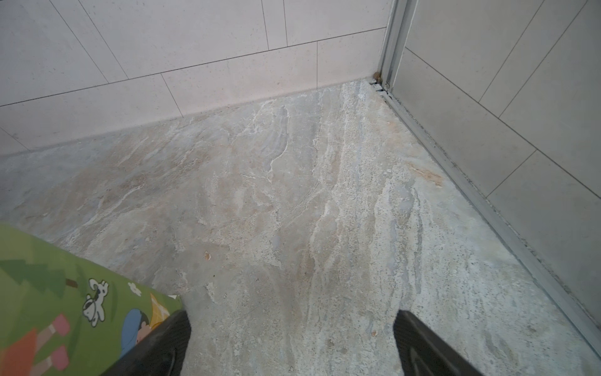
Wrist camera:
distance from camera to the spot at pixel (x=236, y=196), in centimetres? 30.9 cm
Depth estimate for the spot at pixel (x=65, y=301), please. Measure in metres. 0.108 m
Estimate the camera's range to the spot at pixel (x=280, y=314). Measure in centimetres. 21.9 cm
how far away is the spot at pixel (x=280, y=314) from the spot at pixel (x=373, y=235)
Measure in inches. 5.4 in
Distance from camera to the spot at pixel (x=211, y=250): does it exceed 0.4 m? No
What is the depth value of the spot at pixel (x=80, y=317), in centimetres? 11.4 cm
